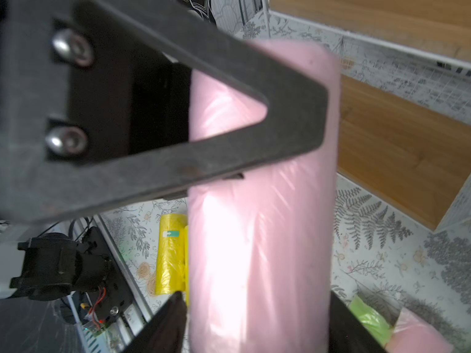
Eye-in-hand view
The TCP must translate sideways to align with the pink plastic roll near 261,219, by 0.002 m to the right.
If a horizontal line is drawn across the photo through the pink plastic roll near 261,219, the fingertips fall below it.
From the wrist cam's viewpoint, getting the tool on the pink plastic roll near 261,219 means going up.
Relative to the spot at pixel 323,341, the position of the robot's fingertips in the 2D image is higher.
